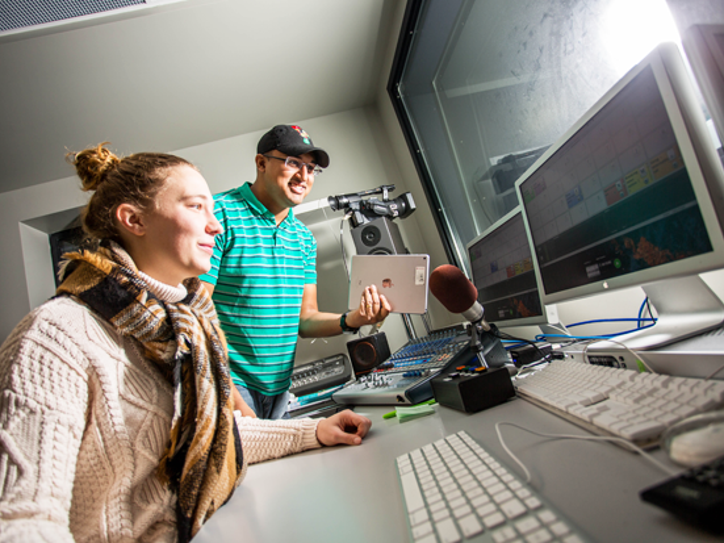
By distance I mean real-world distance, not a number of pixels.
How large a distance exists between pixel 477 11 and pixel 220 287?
5.22 ft

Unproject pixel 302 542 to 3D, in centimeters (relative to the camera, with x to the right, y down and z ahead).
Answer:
(-7, 33, 50)

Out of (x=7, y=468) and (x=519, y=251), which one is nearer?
(x=7, y=468)

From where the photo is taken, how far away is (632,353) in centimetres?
75

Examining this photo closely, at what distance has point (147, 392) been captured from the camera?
2.39ft

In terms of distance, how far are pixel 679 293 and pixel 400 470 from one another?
26.6 inches

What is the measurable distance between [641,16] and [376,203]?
1423mm

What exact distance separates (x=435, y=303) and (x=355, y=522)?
2218 millimetres

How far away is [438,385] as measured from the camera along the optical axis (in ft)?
3.14

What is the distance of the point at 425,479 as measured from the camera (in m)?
0.54

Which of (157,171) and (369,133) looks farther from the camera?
(369,133)

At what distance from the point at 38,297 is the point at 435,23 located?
3125mm

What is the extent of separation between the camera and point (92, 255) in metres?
0.74

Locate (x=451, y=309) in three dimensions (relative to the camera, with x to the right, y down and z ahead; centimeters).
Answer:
(24, 10, 111)

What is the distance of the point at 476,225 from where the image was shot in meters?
2.09

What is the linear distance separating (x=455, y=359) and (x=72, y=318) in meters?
0.88

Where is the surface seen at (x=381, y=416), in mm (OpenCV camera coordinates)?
(51, 379, 1070)

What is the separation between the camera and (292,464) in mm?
851

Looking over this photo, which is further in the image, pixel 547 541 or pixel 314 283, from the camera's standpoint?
pixel 314 283

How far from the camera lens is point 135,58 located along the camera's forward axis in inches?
77.9

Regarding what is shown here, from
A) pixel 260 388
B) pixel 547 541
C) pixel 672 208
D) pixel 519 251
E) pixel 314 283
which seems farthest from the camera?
pixel 314 283

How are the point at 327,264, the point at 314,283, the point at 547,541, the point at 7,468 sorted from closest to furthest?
the point at 547,541 → the point at 7,468 → the point at 314,283 → the point at 327,264

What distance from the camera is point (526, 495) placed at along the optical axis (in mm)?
404
